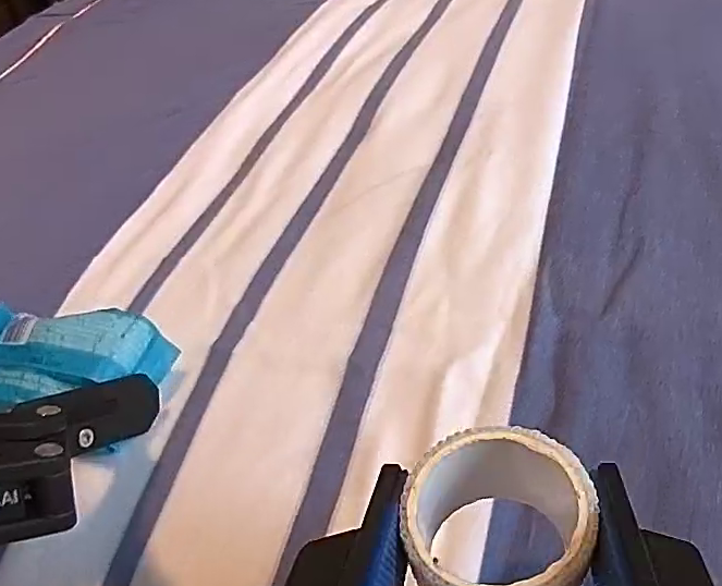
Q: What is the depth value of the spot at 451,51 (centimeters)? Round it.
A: 37 centimeters
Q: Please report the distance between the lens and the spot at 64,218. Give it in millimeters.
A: 331 millimeters
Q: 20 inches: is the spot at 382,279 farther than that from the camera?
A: Nope
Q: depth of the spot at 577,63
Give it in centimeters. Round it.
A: 32 centimeters
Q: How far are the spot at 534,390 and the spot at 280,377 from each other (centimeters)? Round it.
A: 8 centimeters
